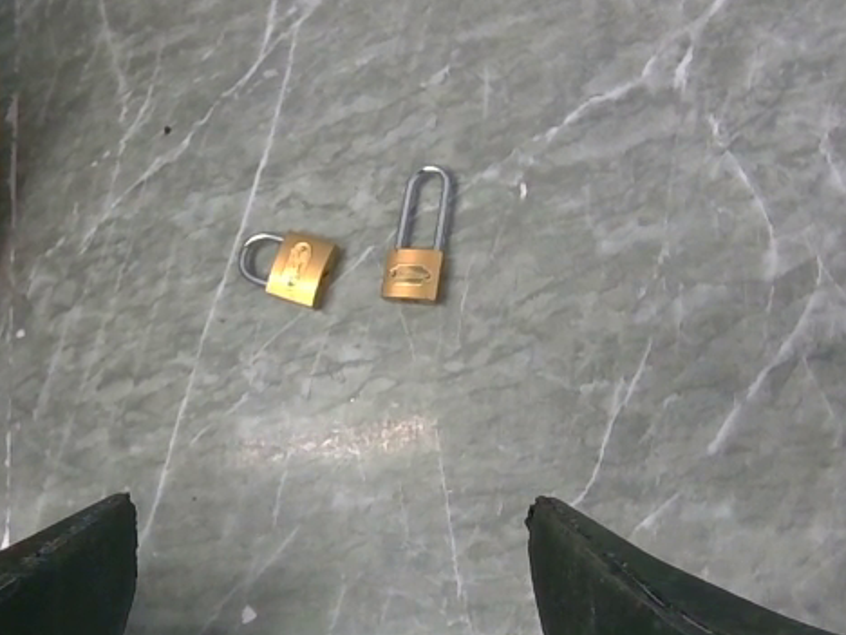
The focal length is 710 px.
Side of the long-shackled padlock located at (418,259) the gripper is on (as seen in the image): left
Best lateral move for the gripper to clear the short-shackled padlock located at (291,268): right.
